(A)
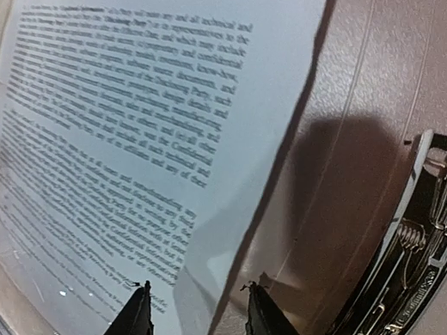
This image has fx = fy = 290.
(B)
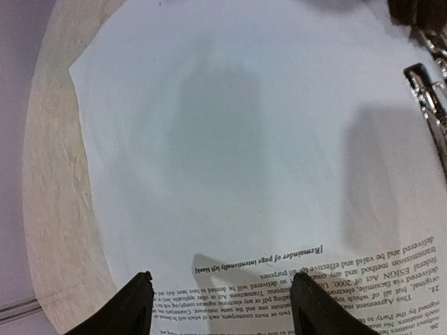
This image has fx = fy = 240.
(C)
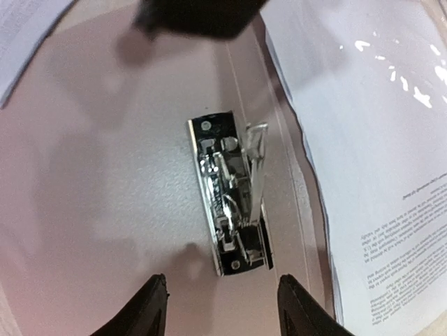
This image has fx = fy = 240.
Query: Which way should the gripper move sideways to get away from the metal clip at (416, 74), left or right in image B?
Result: Left
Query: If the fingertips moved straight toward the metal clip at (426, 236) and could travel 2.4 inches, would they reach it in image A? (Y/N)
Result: N
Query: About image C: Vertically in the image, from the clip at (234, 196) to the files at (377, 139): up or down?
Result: Up
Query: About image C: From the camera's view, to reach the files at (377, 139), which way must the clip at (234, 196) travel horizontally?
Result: Right
